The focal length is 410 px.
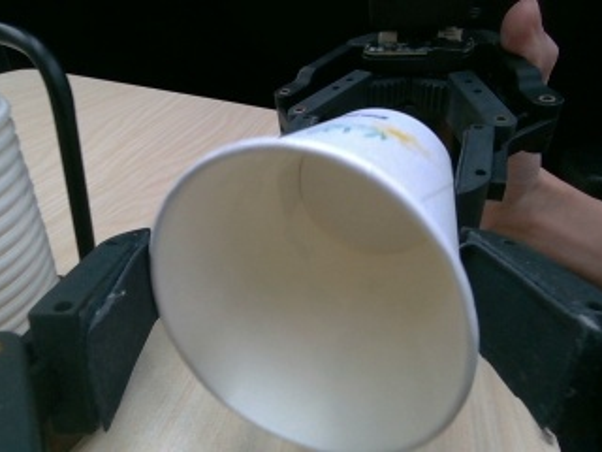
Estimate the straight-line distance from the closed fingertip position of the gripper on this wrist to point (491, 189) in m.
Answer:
0.064

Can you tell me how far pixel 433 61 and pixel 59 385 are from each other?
18.4 cm

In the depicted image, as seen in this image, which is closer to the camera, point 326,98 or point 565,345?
point 565,345

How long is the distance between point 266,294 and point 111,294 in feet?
0.134

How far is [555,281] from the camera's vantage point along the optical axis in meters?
0.073

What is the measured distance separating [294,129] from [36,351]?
0.117m

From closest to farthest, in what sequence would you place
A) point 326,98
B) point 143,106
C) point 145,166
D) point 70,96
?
point 70,96
point 326,98
point 145,166
point 143,106

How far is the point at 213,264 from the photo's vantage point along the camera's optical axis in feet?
0.302

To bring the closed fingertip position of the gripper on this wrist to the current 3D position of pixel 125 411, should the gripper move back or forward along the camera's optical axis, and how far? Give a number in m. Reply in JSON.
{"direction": "forward", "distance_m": 0.041}

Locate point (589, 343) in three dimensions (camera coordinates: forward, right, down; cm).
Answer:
(6.2, 4.1, 1.7)

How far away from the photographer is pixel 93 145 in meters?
0.358

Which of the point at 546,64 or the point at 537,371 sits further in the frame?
the point at 546,64

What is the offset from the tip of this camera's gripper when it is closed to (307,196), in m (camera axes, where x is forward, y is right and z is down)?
(0.011, 0.003, -0.016)

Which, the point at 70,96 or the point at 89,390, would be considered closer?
the point at 89,390

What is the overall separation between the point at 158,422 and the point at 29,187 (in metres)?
0.100

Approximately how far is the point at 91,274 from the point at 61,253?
18.9cm

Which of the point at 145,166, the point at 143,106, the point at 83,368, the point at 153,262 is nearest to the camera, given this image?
the point at 83,368

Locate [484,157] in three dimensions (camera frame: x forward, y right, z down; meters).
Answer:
(0.128, 0.055, -0.021)

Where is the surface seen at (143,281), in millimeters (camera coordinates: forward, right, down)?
(83, -33, 12)

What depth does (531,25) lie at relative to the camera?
181 mm

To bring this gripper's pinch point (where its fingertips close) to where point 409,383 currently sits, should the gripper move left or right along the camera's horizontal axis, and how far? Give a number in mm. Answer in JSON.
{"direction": "right", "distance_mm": 22}

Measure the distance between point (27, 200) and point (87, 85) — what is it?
467 mm

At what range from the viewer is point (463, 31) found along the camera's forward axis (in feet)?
0.642

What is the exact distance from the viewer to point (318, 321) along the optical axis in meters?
0.102

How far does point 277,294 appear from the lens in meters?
0.103

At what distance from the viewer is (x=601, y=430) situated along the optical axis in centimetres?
6.7

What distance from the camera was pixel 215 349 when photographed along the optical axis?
0.091m
